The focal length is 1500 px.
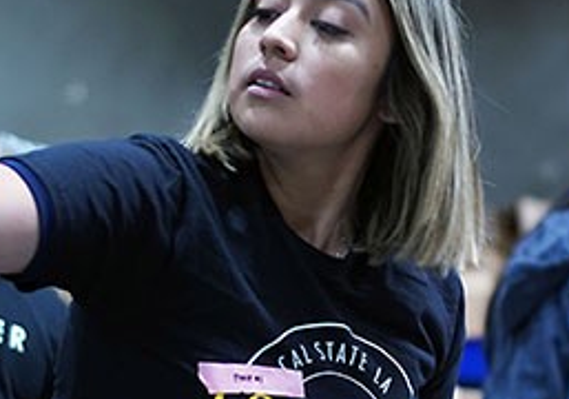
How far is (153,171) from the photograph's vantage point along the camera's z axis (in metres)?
1.50

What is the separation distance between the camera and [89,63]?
6535 millimetres

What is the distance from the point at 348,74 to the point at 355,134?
0.33 feet

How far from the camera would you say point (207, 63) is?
22.2 feet

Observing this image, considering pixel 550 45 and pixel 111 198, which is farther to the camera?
pixel 550 45

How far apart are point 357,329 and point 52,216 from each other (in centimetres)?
41

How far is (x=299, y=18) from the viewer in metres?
1.65

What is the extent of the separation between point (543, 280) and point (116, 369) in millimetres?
1397

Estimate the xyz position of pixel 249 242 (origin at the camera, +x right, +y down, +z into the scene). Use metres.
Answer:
(-0.04, 0.05, 1.57)

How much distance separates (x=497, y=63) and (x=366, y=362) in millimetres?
6480

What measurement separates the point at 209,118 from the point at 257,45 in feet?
0.36

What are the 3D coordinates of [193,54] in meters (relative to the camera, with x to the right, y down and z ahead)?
(-0.41, -0.66, 6.84)

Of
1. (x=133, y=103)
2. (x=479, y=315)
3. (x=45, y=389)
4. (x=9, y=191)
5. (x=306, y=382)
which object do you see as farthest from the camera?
(x=133, y=103)

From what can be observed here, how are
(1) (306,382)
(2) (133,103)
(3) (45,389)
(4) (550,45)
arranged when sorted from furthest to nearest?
(4) (550,45), (2) (133,103), (3) (45,389), (1) (306,382)

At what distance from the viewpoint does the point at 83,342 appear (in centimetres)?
157

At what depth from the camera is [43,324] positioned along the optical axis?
2.48 metres

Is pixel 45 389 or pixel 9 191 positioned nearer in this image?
pixel 9 191

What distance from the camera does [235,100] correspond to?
164 cm

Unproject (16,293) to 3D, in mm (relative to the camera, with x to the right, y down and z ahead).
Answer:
(-437, 153, 2434)

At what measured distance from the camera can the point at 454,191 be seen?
1.79m

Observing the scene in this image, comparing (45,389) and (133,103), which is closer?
(45,389)

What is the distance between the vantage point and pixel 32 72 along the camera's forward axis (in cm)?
634

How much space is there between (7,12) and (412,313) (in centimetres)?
487
